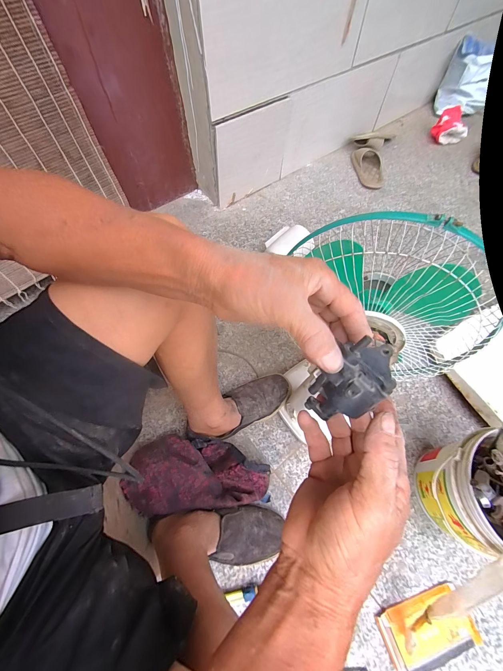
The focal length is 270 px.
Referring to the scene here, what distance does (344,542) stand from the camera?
16.1 centimetres

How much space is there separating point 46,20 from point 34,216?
0.690 metres

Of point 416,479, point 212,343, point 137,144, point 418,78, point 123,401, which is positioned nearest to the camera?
point 123,401

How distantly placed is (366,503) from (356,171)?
47.77 inches

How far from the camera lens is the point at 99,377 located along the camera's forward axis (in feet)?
1.023

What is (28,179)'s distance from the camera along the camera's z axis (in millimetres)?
217

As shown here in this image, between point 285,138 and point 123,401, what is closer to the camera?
point 123,401

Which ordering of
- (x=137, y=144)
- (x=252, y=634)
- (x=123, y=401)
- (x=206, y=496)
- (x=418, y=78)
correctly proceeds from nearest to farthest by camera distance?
(x=252, y=634) → (x=123, y=401) → (x=206, y=496) → (x=137, y=144) → (x=418, y=78)

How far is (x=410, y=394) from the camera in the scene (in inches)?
26.32

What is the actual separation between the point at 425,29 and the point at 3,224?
151.3 cm

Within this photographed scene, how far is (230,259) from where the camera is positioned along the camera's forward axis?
190 mm

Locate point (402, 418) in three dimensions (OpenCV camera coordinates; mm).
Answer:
(360, 197, 646)

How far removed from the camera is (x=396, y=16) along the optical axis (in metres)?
0.877

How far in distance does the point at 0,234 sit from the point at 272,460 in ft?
1.911

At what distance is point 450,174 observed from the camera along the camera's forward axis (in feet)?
3.417

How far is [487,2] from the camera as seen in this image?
978 mm

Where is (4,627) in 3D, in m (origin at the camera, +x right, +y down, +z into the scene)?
(-0.217, 0.256, 0.237)

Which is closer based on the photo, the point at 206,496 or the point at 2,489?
the point at 2,489

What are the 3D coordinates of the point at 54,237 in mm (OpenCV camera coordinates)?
(-158, -79, 217)

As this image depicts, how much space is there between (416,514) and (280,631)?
1.774 ft

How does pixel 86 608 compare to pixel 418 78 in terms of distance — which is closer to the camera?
pixel 86 608

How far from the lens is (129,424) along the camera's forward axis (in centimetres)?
36.5
